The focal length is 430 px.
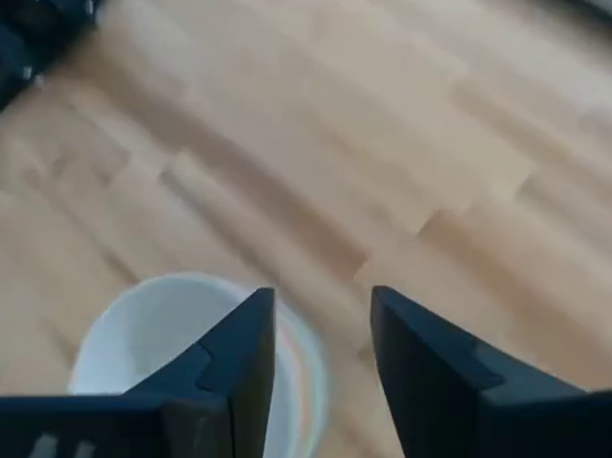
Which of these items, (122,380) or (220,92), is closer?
(122,380)

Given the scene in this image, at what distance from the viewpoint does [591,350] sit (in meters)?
0.384

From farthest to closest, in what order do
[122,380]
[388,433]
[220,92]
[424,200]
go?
[220,92]
[424,200]
[388,433]
[122,380]

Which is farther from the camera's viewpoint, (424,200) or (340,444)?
(424,200)

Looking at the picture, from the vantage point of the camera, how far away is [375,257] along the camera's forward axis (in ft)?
1.378

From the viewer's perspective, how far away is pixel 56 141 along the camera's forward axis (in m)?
0.489

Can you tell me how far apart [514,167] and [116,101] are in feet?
1.418

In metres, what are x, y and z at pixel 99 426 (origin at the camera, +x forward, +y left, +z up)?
(0.034, 0.017, -0.016)

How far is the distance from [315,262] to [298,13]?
280 mm

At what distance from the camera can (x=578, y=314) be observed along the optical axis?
1.282ft

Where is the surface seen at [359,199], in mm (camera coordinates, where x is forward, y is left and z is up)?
(434, -52, 30)

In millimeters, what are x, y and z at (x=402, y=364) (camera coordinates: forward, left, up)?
(85, -19, -26)

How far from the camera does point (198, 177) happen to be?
45.8 cm

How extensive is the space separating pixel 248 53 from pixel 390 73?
0.157 m

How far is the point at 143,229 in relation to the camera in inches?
17.86

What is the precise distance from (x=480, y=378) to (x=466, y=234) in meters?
0.374

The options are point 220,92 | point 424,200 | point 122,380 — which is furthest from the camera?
point 220,92

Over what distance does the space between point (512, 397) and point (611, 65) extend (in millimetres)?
496

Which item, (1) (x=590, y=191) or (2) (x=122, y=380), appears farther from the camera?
(1) (x=590, y=191)

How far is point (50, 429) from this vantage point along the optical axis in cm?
3.4

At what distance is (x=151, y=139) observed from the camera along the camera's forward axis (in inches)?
18.67

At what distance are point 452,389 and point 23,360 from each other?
1.665ft

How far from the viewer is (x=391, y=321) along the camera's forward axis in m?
0.090
